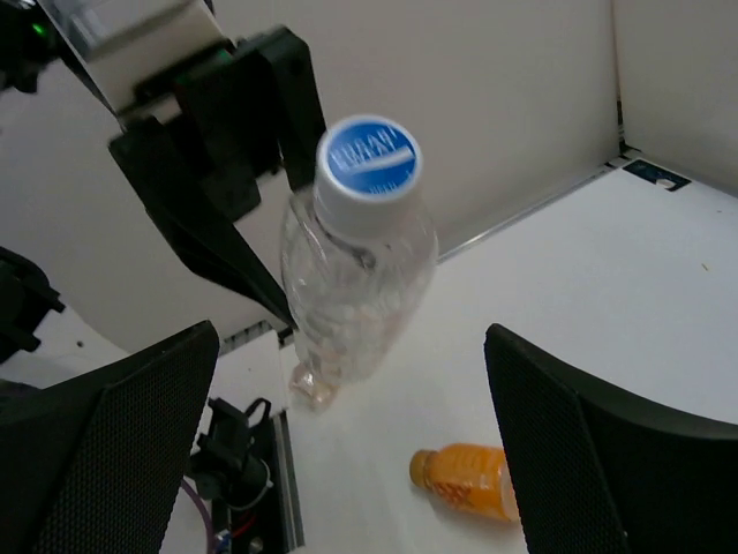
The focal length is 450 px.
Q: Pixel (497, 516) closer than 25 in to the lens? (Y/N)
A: Y.
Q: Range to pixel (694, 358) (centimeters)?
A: Approximately 47.5 cm.
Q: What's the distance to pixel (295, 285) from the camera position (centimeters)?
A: About 18.7 cm.
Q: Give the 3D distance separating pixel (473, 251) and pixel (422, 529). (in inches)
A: That's roughly 17.3 in.
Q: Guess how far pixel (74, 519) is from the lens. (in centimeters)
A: Roughly 8.0 cm from the viewpoint.
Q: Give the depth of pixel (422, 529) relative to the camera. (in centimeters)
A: I'd estimate 46.6 cm.
